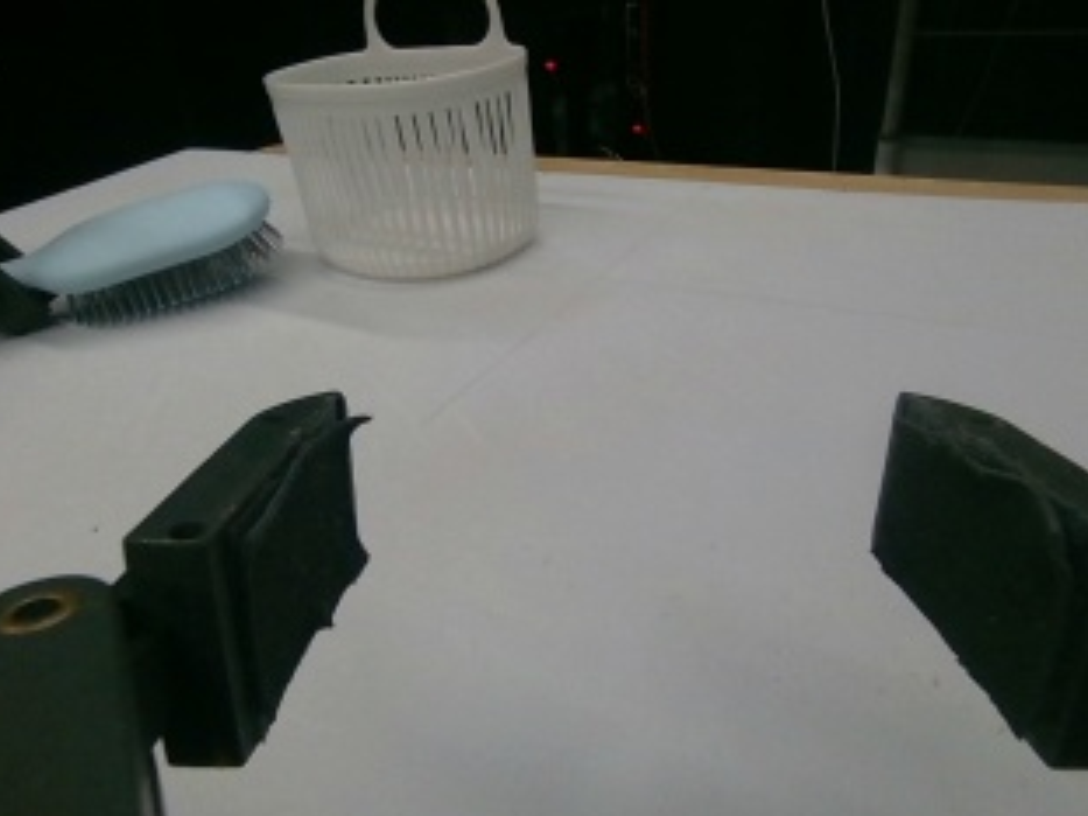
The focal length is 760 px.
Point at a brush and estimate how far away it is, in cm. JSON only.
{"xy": [148, 246], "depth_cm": 35.5}
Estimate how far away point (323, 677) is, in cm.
18.1
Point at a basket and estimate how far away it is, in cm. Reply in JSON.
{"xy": [411, 148], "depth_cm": 33.8}
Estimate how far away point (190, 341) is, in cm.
35.0
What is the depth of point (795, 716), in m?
0.160
